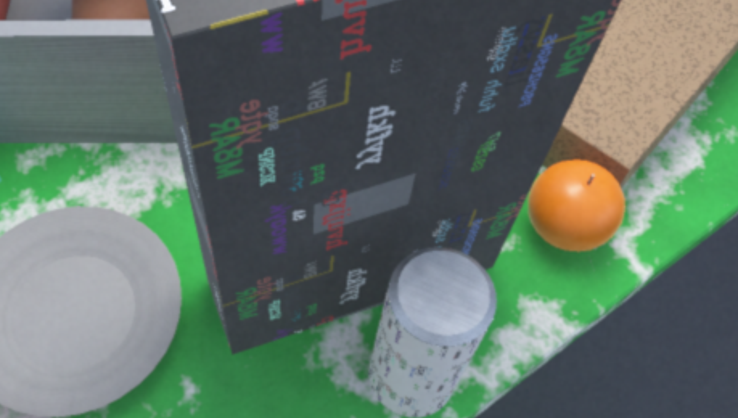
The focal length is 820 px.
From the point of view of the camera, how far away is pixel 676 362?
132.9 cm

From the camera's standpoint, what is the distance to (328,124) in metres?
0.340

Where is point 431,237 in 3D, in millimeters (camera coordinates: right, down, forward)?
(35, 16, 485)

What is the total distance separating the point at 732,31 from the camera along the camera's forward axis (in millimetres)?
622

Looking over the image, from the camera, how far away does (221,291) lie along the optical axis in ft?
1.435

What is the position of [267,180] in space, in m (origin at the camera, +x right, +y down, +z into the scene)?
(-0.045, -0.012, 0.359)

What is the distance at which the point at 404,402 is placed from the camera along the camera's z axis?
0.489 metres

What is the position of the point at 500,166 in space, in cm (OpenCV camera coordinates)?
(6.8, -2.2, 43.9)

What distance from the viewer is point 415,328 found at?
0.403 meters

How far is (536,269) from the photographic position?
573mm

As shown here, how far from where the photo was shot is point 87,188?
576 millimetres

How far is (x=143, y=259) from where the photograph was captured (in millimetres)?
539
